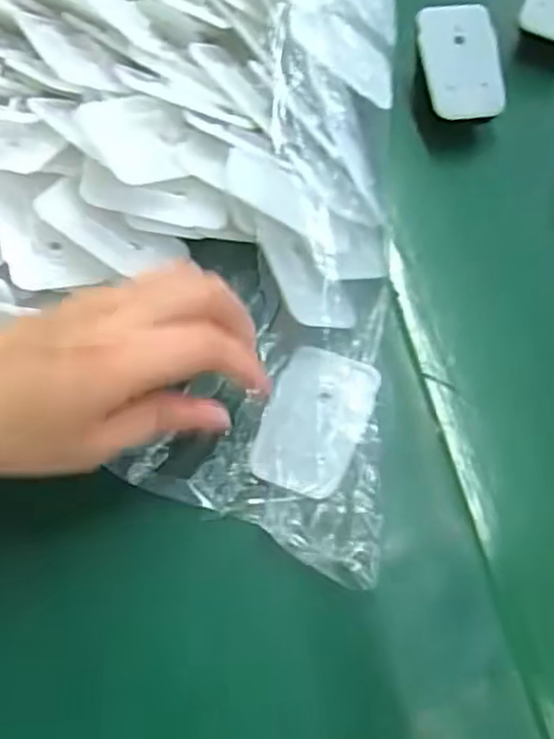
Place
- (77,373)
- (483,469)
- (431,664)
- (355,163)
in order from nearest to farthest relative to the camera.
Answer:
(77,373) → (431,664) → (483,469) → (355,163)

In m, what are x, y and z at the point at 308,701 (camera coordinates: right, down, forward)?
(0.013, 0.134, 0.290)

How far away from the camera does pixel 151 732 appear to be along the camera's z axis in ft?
0.930

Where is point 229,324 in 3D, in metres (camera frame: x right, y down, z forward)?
(-0.019, -0.018, 0.284)

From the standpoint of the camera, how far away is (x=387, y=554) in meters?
0.303

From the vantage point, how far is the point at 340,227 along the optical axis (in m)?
0.346

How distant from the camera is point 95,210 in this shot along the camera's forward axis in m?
0.330

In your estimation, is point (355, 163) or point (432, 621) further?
point (355, 163)

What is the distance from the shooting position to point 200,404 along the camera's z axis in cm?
28.5

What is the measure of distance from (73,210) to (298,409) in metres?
0.138

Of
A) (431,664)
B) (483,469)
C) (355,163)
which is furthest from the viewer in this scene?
(355,163)

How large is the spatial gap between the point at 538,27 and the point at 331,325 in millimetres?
236

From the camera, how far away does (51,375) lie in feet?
0.844

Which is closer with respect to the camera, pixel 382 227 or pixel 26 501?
pixel 26 501

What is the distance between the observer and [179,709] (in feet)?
0.943

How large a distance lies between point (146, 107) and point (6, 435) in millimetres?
168

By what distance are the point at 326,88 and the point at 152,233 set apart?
0.357 ft

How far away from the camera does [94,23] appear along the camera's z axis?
1.174 feet

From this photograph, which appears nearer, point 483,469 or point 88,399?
point 88,399

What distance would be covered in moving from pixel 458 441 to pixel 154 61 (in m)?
0.233

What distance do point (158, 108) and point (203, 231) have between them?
0.061 metres

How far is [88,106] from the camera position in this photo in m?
0.334

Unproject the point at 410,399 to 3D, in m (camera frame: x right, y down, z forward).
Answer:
(0.062, 0.014, 0.330)
